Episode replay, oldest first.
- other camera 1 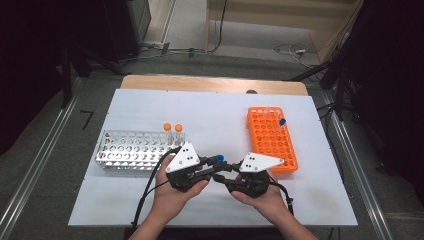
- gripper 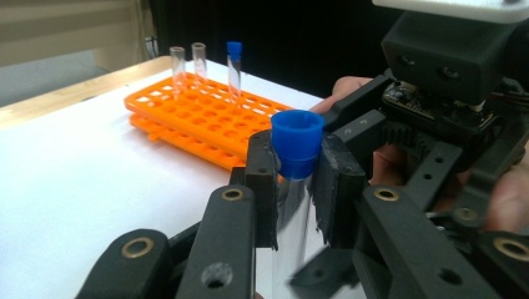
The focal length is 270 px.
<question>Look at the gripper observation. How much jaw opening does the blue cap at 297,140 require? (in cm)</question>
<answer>1.7 cm</answer>
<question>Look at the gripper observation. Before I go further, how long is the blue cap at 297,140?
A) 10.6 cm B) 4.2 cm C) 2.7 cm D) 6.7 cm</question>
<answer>C</answer>
